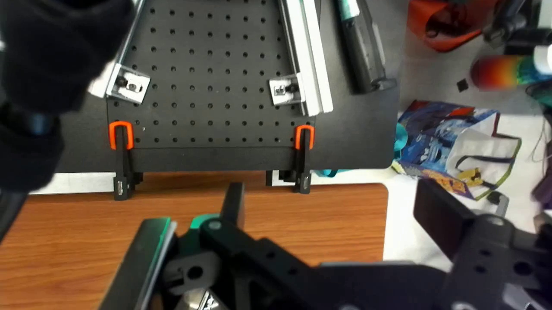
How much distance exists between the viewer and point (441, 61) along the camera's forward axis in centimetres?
154.0

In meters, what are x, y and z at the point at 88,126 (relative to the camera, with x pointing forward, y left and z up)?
(0.431, 0.256, 0.041)

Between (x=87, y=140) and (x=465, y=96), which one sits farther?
(x=465, y=96)

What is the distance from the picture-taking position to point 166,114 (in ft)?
1.457

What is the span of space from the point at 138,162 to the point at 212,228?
38.2 cm

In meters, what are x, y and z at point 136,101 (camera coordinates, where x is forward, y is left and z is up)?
(0.429, 0.190, 0.074)

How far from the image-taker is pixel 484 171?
1.187 meters

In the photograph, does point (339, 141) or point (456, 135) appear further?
point (456, 135)

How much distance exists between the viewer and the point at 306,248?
0.520 m

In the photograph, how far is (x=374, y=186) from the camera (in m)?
0.544

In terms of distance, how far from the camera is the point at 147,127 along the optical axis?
1.448ft

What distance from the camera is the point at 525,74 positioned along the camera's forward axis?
4.533ft

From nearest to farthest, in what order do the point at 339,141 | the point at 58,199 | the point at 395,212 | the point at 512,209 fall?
the point at 58,199, the point at 339,141, the point at 395,212, the point at 512,209

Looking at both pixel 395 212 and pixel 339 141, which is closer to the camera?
pixel 339 141

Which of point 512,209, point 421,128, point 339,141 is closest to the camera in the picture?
point 339,141

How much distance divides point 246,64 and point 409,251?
1.541m

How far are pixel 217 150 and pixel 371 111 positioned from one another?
0.855 ft

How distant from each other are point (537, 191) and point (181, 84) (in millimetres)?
2161

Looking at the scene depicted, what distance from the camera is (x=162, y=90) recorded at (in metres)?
0.438

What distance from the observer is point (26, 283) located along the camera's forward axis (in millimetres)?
432

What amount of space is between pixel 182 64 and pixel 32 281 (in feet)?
1.187

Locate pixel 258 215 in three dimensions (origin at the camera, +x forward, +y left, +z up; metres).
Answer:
(0.491, 0.027, -0.093)

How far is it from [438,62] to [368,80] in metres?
1.274
